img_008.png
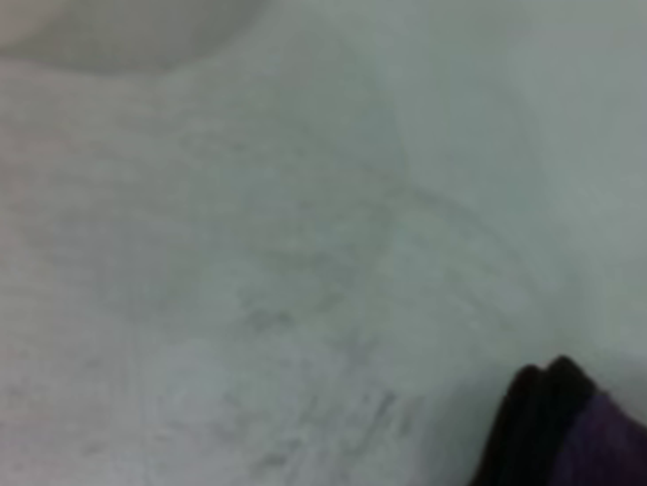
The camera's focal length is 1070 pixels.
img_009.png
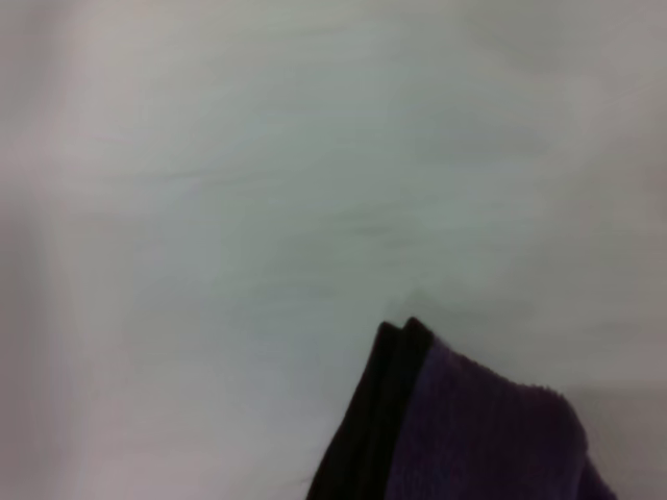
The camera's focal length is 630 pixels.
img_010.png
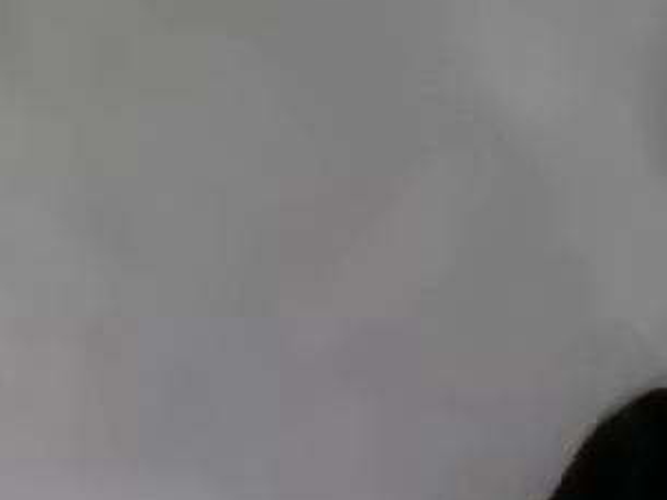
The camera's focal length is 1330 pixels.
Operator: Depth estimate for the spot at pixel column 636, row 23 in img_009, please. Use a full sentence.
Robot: The spot at pixel column 636, row 23 in img_009 is at a depth of 0.238 metres.
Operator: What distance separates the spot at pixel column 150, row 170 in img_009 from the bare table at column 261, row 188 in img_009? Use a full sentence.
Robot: The real-world distance between the spot at pixel column 150, row 170 in img_009 and the bare table at column 261, row 188 in img_009 is approximately 0.043 metres.
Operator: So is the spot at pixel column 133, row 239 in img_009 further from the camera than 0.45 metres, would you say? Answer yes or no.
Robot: No
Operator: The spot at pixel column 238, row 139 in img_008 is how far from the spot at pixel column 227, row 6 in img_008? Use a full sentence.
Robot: The 3D distance between the spot at pixel column 227, row 6 in img_008 and the spot at pixel column 238, row 139 in img_008 comes to 0.027 metres.
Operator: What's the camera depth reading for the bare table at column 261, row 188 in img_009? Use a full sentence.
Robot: The distance between the camera and the bare table at column 261, row 188 in img_009 comes out to 0.231 metres.
